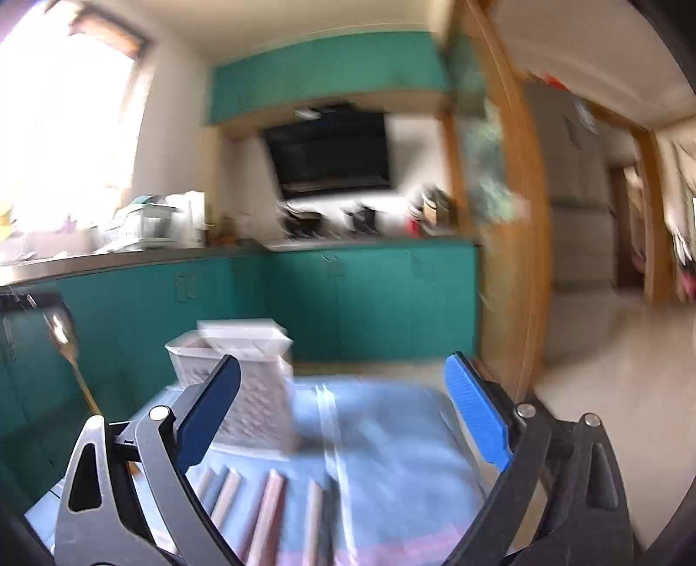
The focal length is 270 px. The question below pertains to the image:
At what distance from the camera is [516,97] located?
27.85 inches

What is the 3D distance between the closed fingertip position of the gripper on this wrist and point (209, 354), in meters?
0.215

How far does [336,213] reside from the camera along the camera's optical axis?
1998mm

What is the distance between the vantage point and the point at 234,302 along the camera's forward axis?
1244 millimetres

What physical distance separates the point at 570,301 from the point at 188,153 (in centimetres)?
265.0

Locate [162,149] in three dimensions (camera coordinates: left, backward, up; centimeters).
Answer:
(113.3, -123.2, 82.9)

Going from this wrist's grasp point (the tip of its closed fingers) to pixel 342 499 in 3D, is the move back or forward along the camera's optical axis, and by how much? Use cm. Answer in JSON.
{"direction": "forward", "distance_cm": 9.3}

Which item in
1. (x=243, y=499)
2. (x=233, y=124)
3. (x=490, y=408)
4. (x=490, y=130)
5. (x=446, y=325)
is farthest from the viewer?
(x=233, y=124)

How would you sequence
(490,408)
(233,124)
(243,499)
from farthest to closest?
(233,124) → (243,499) → (490,408)

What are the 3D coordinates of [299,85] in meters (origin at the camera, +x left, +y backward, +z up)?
(0.309, -1.477, 1.373)

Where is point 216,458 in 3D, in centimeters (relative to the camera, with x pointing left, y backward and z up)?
(17.3, -27.6, -23.9)

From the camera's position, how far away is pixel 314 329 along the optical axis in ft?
5.289

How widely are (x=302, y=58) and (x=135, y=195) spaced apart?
1.477m

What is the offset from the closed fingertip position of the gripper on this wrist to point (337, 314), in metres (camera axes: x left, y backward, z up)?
(0.040, -1.448, -0.151)

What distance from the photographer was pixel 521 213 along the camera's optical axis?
2.870ft

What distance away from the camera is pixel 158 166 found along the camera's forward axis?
4.041 ft

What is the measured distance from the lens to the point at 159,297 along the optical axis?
752 mm

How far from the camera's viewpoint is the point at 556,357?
48.35 inches

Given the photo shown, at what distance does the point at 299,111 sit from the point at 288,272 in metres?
1.186

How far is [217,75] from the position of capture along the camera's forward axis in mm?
1537

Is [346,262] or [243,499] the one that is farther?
[346,262]

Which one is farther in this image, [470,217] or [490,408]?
[470,217]

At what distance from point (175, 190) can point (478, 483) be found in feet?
6.298

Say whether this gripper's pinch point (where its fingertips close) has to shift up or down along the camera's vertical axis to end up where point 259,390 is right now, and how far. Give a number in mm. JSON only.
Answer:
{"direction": "down", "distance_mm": 85}

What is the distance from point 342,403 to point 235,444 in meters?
0.186

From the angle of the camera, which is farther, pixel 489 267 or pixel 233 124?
pixel 233 124

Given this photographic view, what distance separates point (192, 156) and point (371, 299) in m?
1.590
